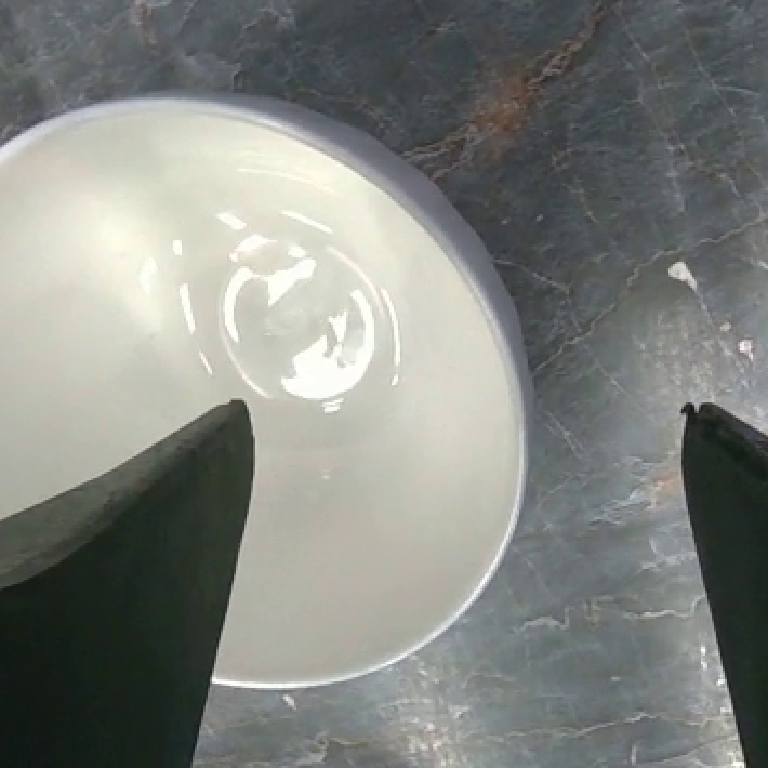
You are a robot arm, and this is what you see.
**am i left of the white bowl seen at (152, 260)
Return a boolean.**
false

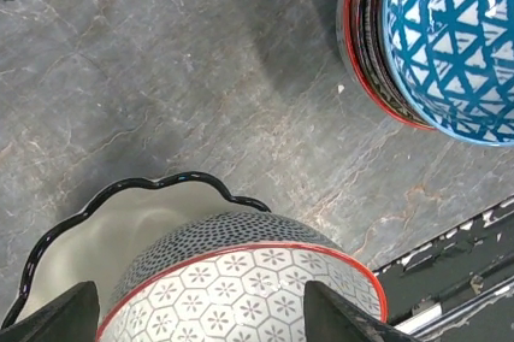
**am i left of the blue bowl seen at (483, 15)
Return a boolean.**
true

